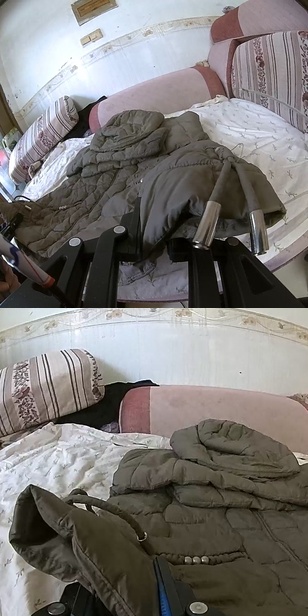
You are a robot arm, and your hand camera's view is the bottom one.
[INFO] point (x=0, y=443) distance from lens: 66.3 cm
[INFO] the olive quilted hooded coat at (x=263, y=538) distance from lens: 28.4 cm
[INFO] point (x=61, y=488) distance from lens: 44.8 cm
[INFO] the striped bolster at (x=8, y=405) distance from lens: 64.3 cm
[INFO] point (x=165, y=357) distance from lens: 94.9 cm
[INFO] point (x=229, y=494) distance from lens: 36.4 cm
